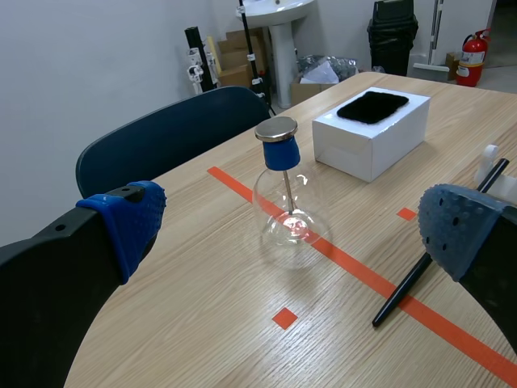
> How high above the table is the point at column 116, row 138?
6.2 cm.
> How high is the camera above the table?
30.7 cm.
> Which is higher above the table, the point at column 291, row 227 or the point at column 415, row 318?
The point at column 291, row 227.
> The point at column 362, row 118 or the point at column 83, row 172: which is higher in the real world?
The point at column 362, row 118.
